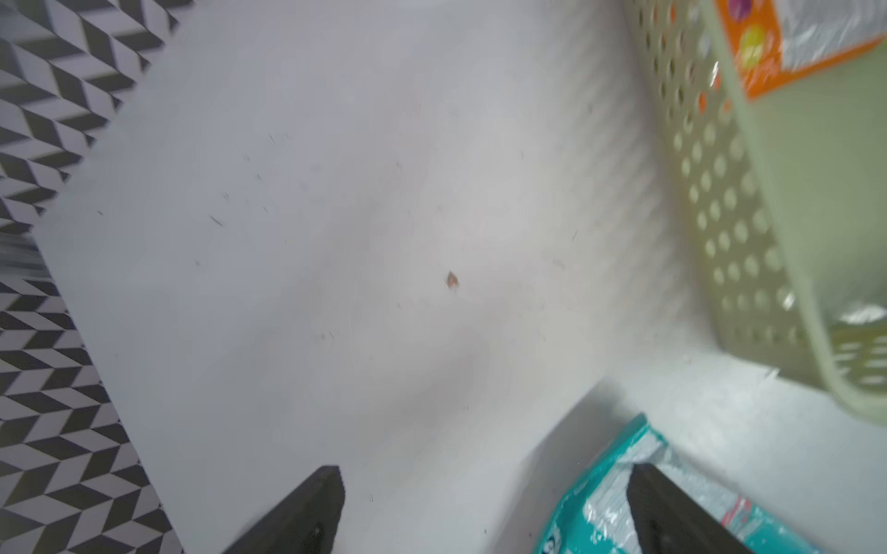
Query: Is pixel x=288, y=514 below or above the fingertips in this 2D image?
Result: In the 2D image, pixel x=288, y=514 is below the fingertips.
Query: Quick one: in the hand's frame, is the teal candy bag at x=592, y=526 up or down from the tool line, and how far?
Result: The up/down offset of the teal candy bag at x=592, y=526 from the tool axis, in the tool frame, is 105 mm down.
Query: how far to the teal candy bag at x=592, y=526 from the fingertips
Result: The straight-line distance between the gripper tips and the teal candy bag is 134 mm.
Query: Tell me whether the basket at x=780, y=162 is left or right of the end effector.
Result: Compared with the jaws, the basket is off to the right.
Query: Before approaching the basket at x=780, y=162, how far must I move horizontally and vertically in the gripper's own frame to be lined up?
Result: To line the gripper up with the basket at x=780, y=162 in its own frame, it should move 179 mm right and 73 mm up.
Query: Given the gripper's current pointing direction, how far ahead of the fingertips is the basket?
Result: In the pointing direction, the distance still to close between the jaws and the basket is 132 mm.
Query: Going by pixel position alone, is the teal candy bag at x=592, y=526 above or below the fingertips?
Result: The teal candy bag at x=592, y=526 appears below the fingertips in the image.
